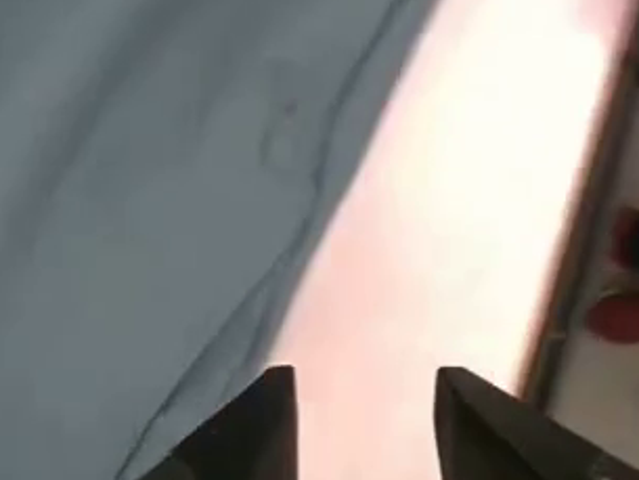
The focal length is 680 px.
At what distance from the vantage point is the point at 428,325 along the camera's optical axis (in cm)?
28.2

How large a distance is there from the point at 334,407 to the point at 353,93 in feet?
0.408

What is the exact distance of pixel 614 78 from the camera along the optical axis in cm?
30.4

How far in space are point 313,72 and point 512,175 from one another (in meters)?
0.096

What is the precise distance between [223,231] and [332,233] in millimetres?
43

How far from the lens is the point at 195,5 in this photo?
24.8 cm

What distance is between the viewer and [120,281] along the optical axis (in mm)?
244

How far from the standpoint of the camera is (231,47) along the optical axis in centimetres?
25.3

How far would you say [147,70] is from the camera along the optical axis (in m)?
0.244

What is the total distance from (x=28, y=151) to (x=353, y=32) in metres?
0.127

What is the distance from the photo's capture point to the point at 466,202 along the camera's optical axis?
0.934 feet

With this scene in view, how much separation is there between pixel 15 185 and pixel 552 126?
0.216 meters

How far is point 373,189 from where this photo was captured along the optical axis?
27.3 cm

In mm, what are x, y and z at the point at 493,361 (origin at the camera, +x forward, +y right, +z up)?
(291, 75, -53)

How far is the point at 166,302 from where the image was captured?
0.249 meters

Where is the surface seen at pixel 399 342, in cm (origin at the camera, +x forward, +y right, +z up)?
(27.8, 3.3, -4.2)

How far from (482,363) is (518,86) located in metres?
0.118

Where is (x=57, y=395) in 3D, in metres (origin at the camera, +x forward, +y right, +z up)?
(0.237, -0.094, -0.055)
